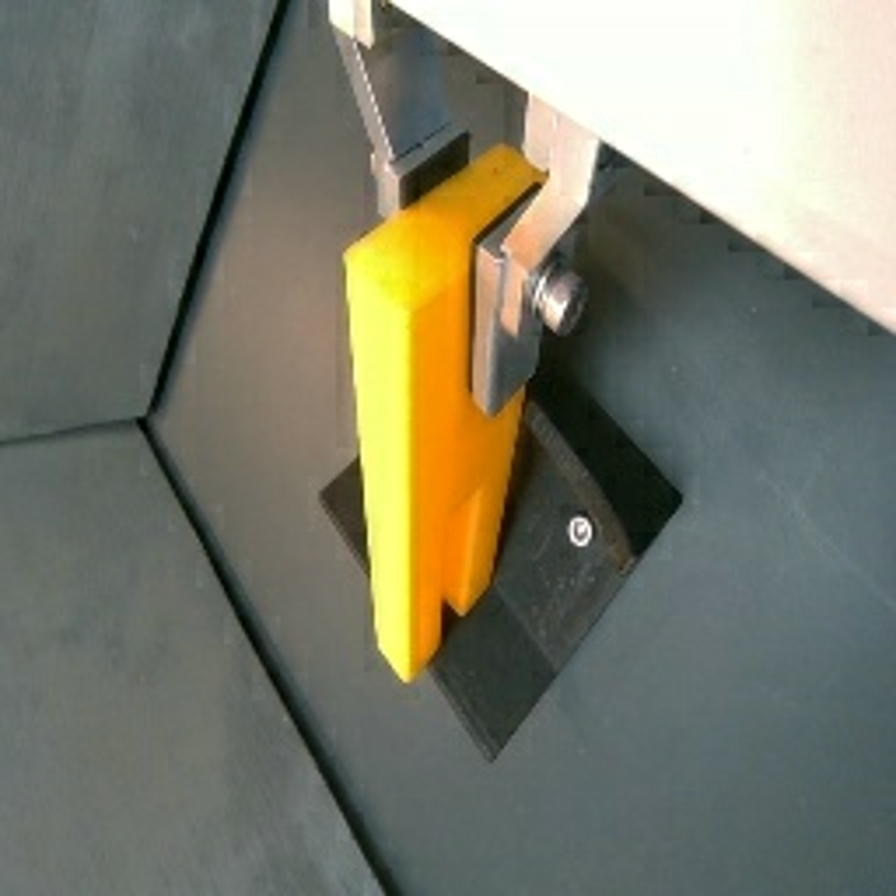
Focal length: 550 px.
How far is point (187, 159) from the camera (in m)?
0.324
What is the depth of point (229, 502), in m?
0.362
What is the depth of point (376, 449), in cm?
14.7
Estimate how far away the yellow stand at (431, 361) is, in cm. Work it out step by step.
Real size ≈ 15.1 cm
Edges: (403, 676), (447, 185)
Size in pixels = √((447 − 403)² + (676 − 185)²) = 493 px
Distance = focal length × real size ÷ size in pixels = 550 × 15.1 ÷ 493 = 16.8 cm
